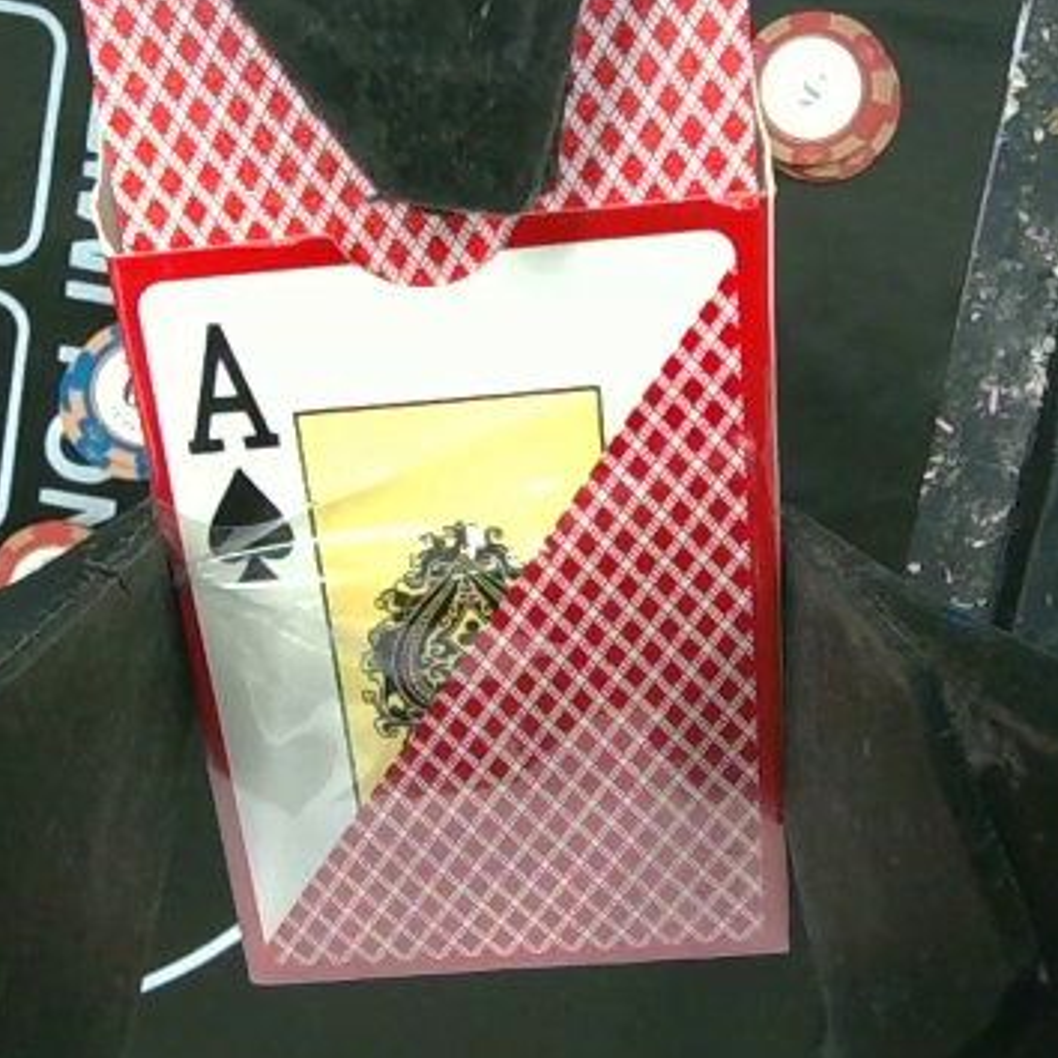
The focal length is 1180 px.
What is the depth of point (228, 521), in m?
0.121
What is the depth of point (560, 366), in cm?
11.6
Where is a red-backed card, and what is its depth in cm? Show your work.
Pixel: (467, 446)
Opposite edges: (143, 412), (769, 361)
Size in the image = √((769 − 143)² + (412 − 361)²) = 628 px
Physical size ≈ 6.3 cm
Depth = focal length × physical size ÷ size in the image = 1180 × 6.3 ÷ 628 = 11.8 cm
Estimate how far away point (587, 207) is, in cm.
11.2
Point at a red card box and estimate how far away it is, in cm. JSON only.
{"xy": [620, 697], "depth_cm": 8.4}
